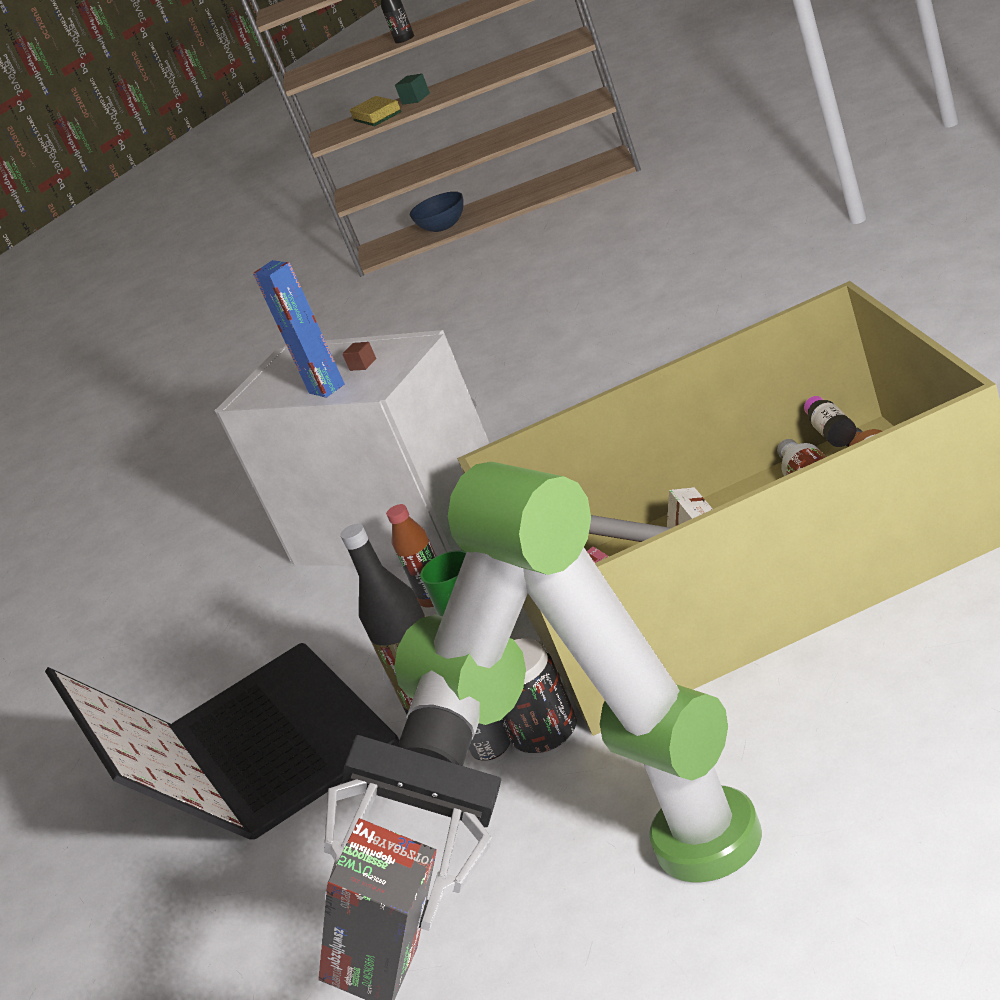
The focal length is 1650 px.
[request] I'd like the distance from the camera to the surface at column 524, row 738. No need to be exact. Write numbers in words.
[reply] Two hundred two centimetres.
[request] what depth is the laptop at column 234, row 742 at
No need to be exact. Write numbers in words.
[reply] Two hundred twenty-six centimetres.
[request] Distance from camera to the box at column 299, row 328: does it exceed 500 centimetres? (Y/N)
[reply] N.
